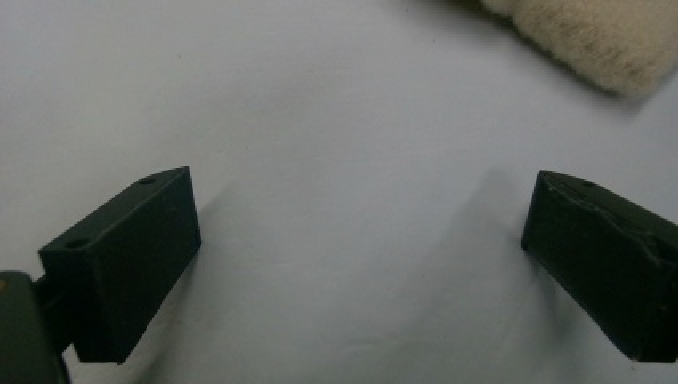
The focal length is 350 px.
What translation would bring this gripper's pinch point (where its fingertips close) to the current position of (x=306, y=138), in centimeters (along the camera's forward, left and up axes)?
(0.0, 2.0, 1.9)

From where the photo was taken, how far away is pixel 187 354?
8.5cm

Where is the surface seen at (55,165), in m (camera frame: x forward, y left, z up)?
(0.105, 0.087, 0.008)

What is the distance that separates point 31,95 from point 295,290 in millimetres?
111

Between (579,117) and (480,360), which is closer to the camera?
(480,360)

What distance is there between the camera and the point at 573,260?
0.238ft

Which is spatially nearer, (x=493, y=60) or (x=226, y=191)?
(x=226, y=191)

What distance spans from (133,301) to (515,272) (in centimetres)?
9.3

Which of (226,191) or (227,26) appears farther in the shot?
(227,26)

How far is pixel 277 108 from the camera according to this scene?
116 mm

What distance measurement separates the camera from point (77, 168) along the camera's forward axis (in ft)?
0.345

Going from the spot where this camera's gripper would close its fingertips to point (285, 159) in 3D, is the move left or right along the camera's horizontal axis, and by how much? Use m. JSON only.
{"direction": "left", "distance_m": 0.027}

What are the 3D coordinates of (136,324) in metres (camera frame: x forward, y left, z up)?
(0.066, 0.039, -0.025)

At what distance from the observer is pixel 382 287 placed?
0.305 feet

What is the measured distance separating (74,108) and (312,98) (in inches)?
3.11

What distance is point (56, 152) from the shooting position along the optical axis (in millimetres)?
107

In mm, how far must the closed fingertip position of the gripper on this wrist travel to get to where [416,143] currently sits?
23

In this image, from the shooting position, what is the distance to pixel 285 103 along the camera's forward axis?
11.7 cm

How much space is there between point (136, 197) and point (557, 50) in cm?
14.1

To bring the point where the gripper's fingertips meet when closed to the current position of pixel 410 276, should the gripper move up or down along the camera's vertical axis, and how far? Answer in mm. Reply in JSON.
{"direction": "down", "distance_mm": 21}

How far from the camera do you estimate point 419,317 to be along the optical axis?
0.295 ft

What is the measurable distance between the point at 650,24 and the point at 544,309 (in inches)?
4.04

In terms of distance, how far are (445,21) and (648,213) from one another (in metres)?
0.102

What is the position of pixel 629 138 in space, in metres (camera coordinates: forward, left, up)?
(0.116, -0.098, 0.018)

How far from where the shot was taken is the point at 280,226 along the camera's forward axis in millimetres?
99
